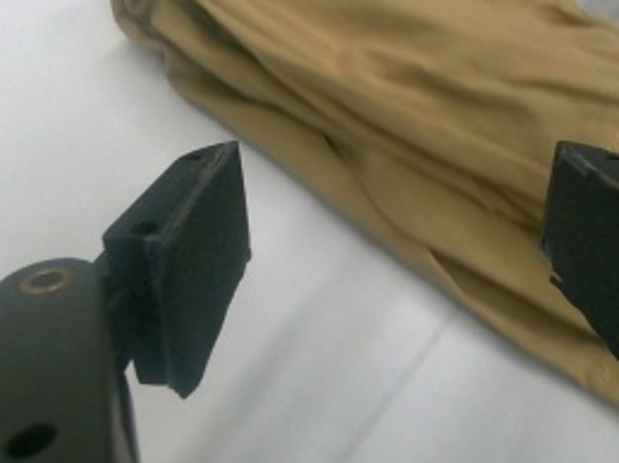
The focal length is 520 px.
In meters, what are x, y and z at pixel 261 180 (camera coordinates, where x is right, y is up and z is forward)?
(-0.016, 0.017, 0.179)

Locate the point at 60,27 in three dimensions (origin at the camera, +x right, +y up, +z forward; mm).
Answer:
(-93, 77, 205)

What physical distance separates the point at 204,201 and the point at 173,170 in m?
0.012

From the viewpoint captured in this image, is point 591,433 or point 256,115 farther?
point 256,115

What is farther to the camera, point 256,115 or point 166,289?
point 256,115

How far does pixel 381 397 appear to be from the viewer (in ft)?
0.481

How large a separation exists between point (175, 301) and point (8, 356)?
0.076 feet

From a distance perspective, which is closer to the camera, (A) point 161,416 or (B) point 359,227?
(A) point 161,416

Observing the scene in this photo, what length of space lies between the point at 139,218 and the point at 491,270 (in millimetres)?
114

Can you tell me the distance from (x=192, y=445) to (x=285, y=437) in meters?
0.024

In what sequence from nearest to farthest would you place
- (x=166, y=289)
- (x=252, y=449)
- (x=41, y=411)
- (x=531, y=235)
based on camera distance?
(x=41, y=411)
(x=166, y=289)
(x=252, y=449)
(x=531, y=235)

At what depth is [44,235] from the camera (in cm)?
16.4

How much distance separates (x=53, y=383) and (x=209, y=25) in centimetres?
14.9

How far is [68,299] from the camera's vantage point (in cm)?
7.4

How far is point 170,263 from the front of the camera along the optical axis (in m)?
0.079

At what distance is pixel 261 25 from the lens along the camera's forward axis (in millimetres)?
168

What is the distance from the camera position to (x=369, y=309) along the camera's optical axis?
0.520ft

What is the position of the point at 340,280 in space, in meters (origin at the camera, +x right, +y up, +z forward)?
(0.010, -0.015, 0.162)

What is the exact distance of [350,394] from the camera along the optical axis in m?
0.146

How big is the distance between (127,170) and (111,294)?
10.6 centimetres

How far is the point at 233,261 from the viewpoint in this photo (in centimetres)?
10.8

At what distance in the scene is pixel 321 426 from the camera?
0.466ft

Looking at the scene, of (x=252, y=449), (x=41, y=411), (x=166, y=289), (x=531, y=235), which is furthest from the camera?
(x=531, y=235)
